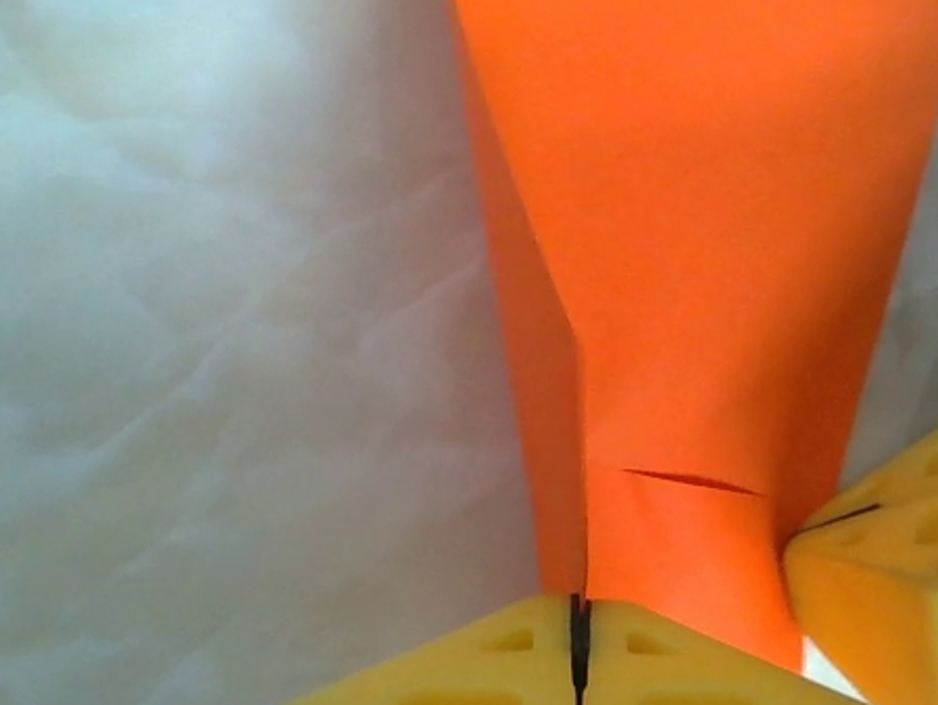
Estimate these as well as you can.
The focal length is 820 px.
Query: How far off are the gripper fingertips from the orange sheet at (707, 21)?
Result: 3.7 in, roughly.
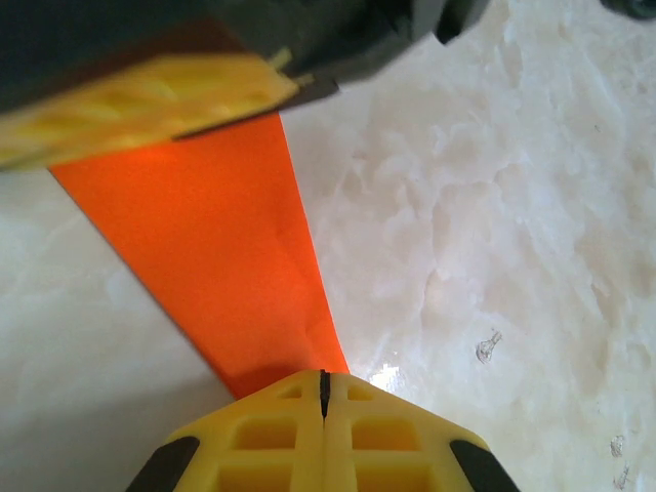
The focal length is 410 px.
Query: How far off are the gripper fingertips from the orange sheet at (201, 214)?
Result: 2.0 in, roughly.
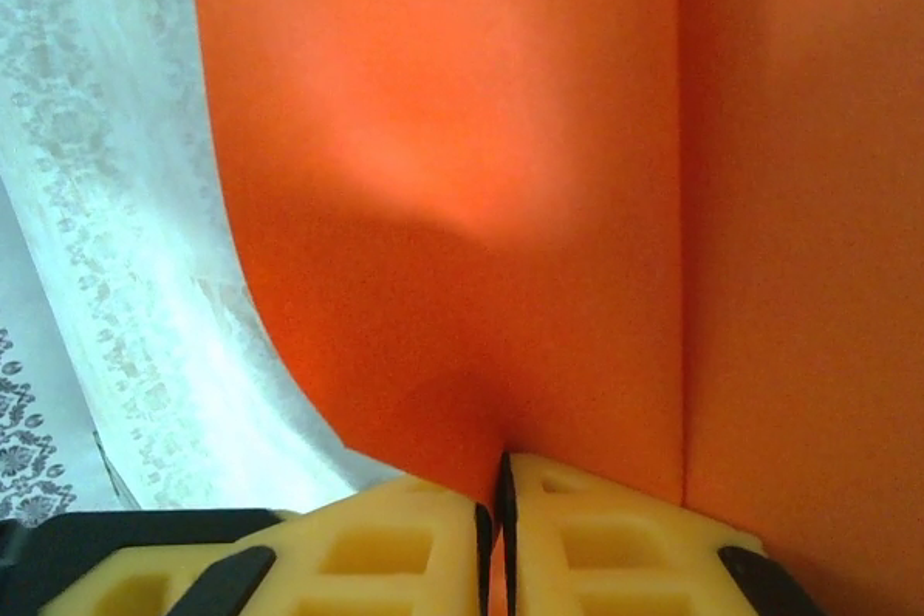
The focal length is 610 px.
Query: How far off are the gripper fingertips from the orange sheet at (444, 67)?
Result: 2.4 in, roughly.
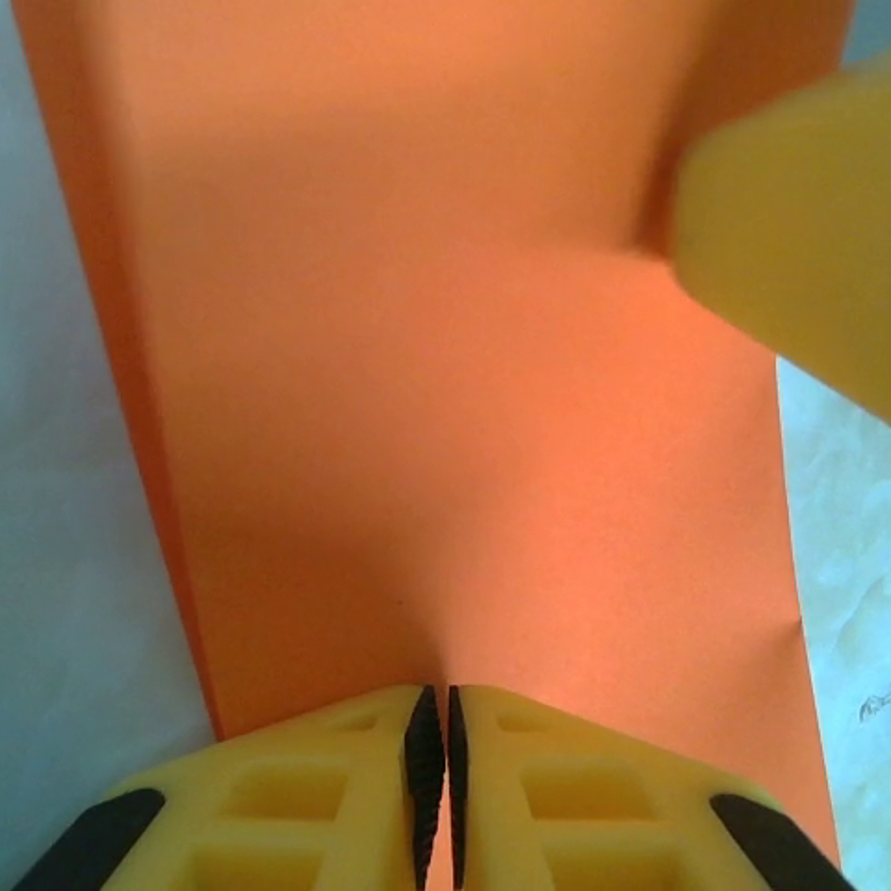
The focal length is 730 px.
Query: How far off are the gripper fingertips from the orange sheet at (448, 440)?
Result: 1.4 in, roughly.
